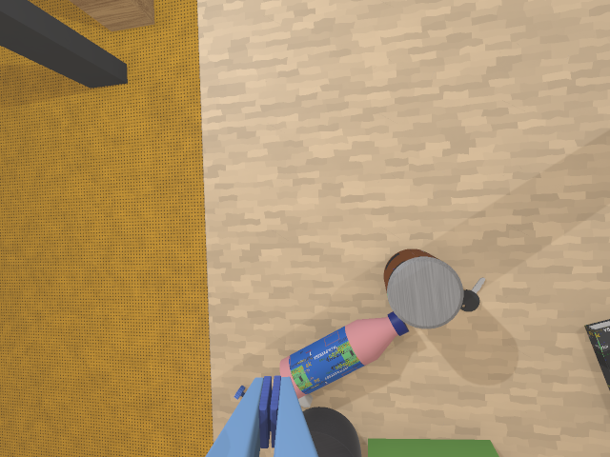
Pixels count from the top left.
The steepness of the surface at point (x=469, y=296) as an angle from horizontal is 1°.
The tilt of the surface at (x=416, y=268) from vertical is 90°.
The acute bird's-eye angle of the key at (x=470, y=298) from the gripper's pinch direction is 77°.
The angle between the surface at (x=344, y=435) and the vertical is 1°.
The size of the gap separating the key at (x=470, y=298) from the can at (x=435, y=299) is 24 mm.
